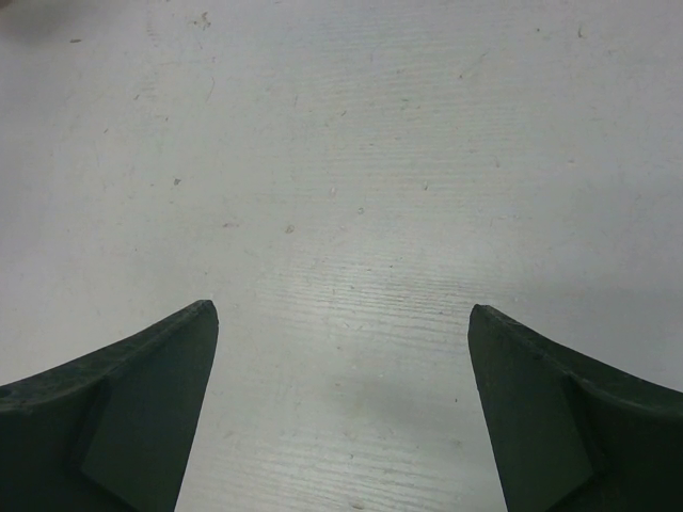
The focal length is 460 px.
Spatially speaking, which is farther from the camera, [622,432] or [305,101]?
[305,101]

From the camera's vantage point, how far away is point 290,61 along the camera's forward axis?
30.3 cm

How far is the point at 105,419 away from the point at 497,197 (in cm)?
20.5

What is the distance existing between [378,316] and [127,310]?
0.538 feet

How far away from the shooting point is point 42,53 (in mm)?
393

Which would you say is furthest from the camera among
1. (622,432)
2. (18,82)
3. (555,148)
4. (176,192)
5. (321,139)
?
(18,82)

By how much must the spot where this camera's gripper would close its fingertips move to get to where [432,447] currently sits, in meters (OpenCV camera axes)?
(0.043, 0.072, 0.067)

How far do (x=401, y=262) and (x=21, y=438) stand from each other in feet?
0.650

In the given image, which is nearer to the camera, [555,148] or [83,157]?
[555,148]

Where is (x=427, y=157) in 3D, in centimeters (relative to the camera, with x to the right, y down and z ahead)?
(4.7, -5.4, 25.4)

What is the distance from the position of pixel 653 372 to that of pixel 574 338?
0.110ft

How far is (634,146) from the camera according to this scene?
0.220 m

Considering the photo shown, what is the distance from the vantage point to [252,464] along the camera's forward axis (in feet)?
0.796

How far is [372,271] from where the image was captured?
24.8cm

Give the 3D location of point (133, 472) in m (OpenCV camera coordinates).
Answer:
(-0.042, 0.043, 0.093)

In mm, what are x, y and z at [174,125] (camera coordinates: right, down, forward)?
(-116, -91, 322)

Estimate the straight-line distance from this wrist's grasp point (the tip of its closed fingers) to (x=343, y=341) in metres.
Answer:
0.098

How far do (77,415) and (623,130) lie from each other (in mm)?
251

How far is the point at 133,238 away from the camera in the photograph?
1.011 feet

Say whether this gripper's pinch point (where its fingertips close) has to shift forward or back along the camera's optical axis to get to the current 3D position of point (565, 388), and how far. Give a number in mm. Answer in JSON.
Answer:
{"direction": "back", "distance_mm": 66}

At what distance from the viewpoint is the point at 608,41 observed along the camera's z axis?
9.32 inches

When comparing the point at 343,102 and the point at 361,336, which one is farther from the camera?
the point at 343,102

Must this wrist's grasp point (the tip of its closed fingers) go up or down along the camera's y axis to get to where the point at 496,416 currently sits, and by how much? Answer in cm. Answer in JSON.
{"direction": "down", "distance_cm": 2.4}

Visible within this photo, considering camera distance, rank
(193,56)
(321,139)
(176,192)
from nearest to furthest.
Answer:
(321,139)
(176,192)
(193,56)

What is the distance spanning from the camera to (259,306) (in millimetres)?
265

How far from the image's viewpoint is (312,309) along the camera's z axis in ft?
0.832
